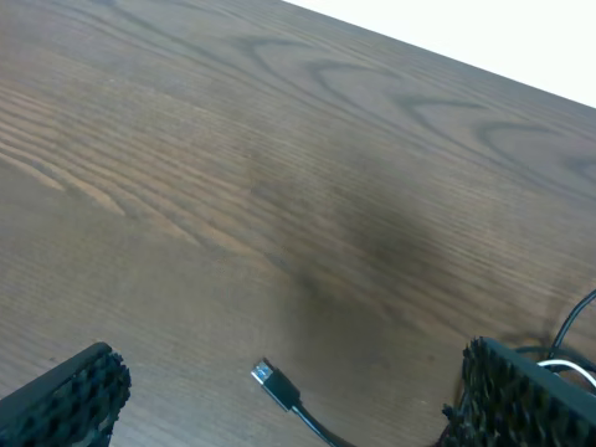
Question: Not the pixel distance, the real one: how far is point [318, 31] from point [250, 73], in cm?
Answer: About 11.4 cm

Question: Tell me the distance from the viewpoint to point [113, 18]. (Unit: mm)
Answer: About 462 mm

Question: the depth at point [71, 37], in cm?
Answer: About 44.0 cm

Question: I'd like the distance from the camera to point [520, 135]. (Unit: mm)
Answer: About 455 mm

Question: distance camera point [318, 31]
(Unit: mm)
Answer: About 494 mm

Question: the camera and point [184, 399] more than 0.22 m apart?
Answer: Yep

